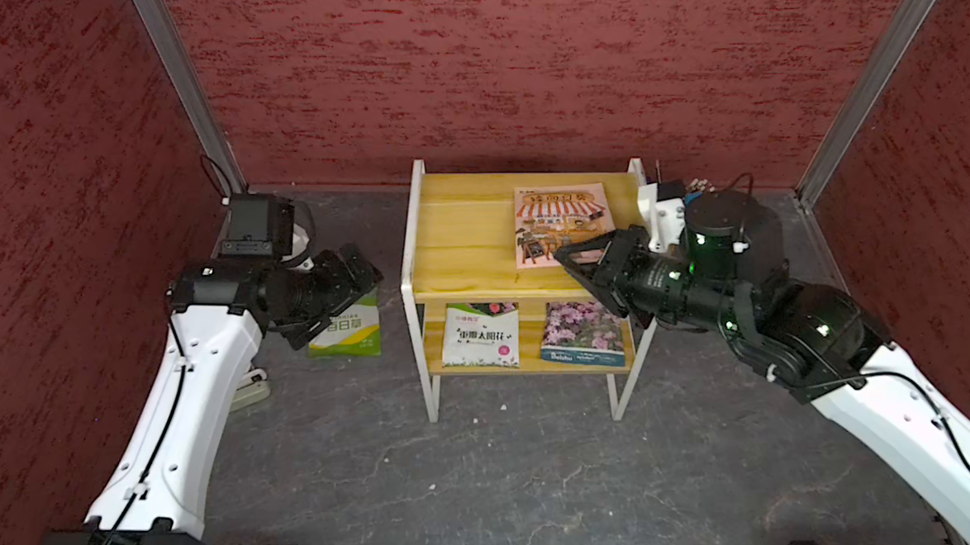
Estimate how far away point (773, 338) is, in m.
0.456
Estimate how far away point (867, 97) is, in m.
1.065
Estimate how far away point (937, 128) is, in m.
0.918
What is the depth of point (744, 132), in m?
1.164
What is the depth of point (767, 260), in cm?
46.1
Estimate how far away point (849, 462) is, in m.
0.886
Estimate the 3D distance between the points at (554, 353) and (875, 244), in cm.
67.3
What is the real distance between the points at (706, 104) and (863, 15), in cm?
27.5
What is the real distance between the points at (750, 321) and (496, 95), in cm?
73.7
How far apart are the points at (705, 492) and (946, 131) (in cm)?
65.0
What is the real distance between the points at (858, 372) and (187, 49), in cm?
106.9
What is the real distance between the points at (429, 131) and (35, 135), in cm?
61.6
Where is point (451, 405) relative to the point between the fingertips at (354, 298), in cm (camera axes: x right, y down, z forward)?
11.7, 18.1, 14.4
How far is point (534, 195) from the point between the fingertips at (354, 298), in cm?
27.5
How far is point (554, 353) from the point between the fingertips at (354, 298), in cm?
27.8
